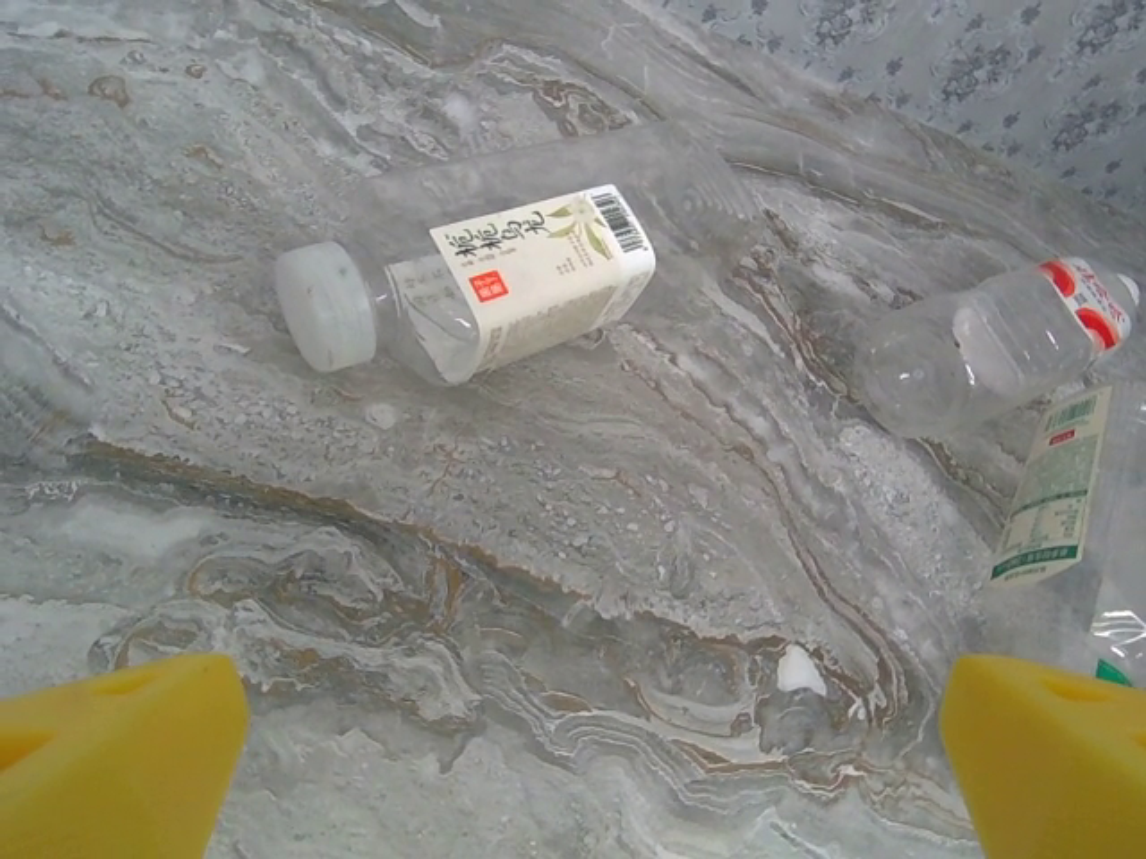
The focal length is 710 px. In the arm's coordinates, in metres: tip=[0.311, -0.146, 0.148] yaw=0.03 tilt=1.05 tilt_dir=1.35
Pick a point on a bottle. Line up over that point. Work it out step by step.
Bottle: at (484, 260)
Spot straight below the gripper: (410, 781)
Gap right in the picture ≈ -0.004 m
Gap up in the picture ≈ 0.150 m
Picture right, in the arm's axes = (cos(yaw), sin(yaw)) = (cos(0.03), sin(0.03)) = (1.000, 0.030)
Picture up, in the arm's axes = (-sin(yaw), cos(yaw)) = (-0.030, 1.000)
Move = gap right * picture right + gap up * picture up = -0.004 * (1.000, 0.030) + 0.150 * (-0.030, 1.000) = (-0.009, 0.150) m
Target = tip + move = (0.311, -0.146) + (-0.009, 0.150) = (0.302, 0.004) m
Length of the move = sqrt((-0.009)^2 + 0.150^2) = 0.150 m
Lined up before the move (within 0.02 m)? 0.150 >= 0.02, so no
